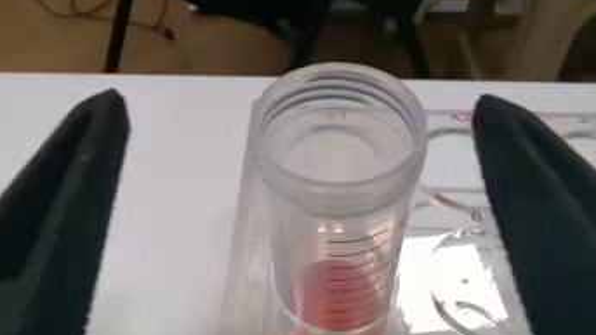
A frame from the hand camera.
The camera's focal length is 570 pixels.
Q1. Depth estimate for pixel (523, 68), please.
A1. Approx. 101 centimeters

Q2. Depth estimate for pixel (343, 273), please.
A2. Approx. 14 centimeters

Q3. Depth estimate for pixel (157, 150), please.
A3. Approx. 26 centimeters

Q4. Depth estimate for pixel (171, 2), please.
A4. Approx. 165 centimeters

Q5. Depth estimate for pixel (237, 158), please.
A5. Approx. 26 centimeters

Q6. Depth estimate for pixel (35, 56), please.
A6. Approx. 147 centimeters

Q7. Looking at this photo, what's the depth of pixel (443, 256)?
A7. Approx. 22 centimeters

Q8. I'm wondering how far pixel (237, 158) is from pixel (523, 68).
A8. Approx. 87 centimeters

